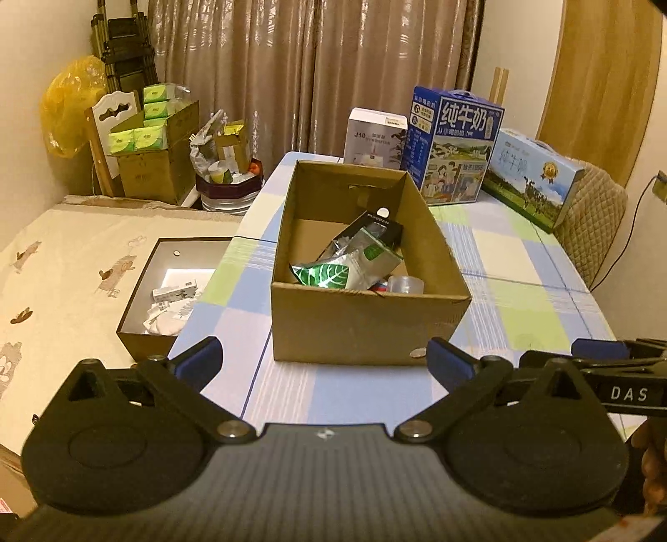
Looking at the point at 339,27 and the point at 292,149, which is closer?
the point at 339,27

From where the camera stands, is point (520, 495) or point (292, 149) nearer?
point (520, 495)

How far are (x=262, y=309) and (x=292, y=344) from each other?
10.9cm

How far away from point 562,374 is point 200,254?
88.2cm

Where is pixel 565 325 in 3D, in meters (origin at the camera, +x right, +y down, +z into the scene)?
(0.453, 0.118, 0.453)

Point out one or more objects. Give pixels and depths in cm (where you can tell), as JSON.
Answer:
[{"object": "padded chair", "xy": [596, 225]}, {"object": "black packet", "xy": [377, 223], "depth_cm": 55.8}, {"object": "open cardboard box", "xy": [367, 321], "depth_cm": 32.1}, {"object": "clear plastic cup", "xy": [404, 284]}, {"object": "white box", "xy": [375, 137], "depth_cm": 65.3}]

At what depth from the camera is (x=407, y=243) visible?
0.53m

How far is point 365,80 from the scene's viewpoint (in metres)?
1.46

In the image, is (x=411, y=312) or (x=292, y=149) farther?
(x=292, y=149)

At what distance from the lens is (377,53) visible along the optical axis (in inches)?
53.86

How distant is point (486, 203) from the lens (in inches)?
31.18

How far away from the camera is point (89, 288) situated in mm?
772

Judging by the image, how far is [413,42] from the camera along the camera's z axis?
126.1 centimetres

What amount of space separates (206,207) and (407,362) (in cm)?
116.0

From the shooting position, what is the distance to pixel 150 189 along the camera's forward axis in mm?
1144

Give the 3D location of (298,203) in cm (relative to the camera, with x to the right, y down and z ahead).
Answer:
(-5.4, -11.7, 60.3)

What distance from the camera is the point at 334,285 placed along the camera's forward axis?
0.37 metres

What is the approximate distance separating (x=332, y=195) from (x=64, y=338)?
0.82m
